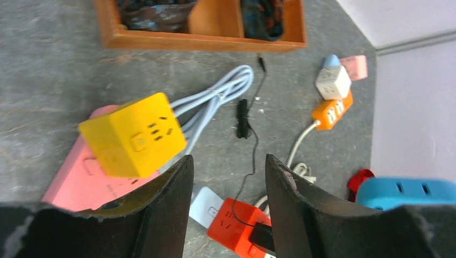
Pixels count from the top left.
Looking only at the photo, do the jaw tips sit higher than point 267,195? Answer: Yes.
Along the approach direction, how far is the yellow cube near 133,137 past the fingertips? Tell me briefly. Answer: About 3.4 centimetres.
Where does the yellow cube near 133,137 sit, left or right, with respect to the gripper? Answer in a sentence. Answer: For the yellow cube near 133,137, it's left.
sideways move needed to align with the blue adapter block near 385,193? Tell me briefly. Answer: Something like 9.3 centimetres to the right.
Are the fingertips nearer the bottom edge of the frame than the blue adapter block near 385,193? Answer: No.
